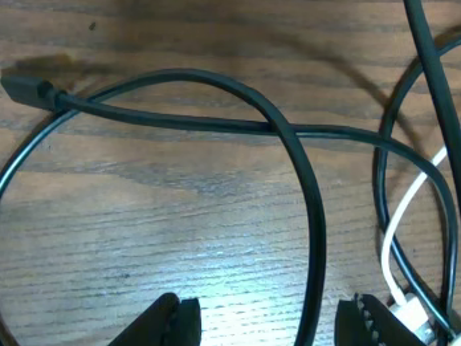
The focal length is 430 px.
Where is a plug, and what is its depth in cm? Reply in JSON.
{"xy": [31, 92], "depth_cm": 15.7}
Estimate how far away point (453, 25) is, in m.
0.189
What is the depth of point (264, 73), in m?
0.176
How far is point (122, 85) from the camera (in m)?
0.165
